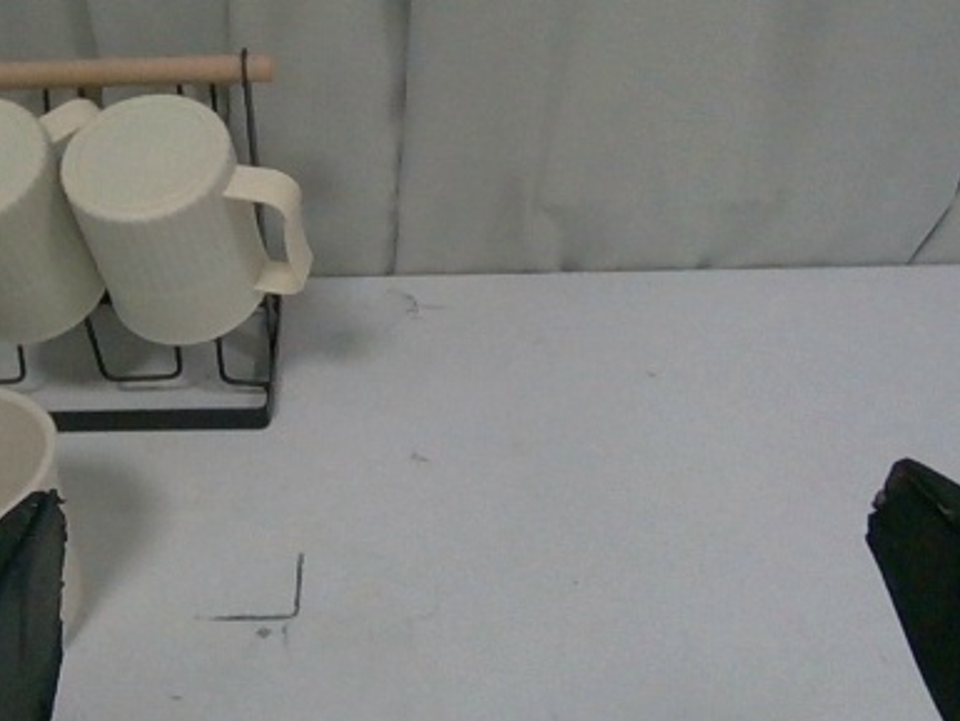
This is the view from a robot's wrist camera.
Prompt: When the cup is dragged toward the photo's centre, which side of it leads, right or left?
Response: right

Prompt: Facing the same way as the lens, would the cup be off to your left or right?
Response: left

